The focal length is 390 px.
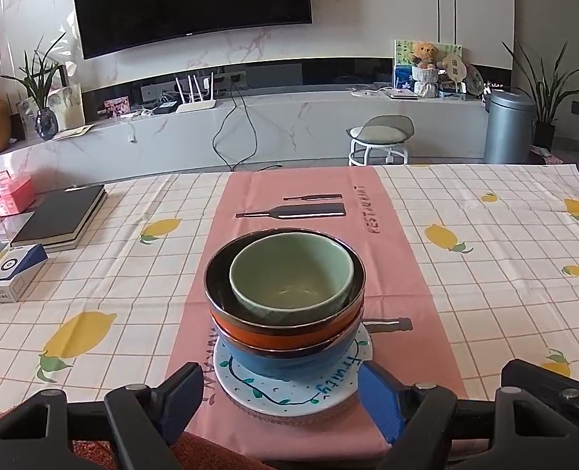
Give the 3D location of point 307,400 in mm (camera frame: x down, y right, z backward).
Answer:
(138, 16, -306)

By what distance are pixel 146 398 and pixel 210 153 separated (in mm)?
1939

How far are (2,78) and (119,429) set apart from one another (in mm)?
2700

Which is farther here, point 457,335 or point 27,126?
point 27,126

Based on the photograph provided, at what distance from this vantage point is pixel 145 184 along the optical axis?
2.641 ft

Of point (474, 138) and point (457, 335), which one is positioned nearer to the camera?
point (457, 335)

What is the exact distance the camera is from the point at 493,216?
59.7 centimetres

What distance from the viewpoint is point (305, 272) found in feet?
1.131

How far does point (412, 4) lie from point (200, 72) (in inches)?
47.11

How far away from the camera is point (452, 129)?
1.866 meters

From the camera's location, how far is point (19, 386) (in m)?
0.346

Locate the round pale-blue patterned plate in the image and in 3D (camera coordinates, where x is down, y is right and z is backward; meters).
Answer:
[279, 395], at (0.137, -0.008, -0.313)

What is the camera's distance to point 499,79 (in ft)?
6.381

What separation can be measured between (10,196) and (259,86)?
149.7 centimetres

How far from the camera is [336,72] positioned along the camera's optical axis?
199.7 cm

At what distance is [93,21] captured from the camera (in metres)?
1.661

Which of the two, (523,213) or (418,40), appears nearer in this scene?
(523,213)

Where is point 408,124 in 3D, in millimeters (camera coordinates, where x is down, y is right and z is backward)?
(-483, 509, -1573)
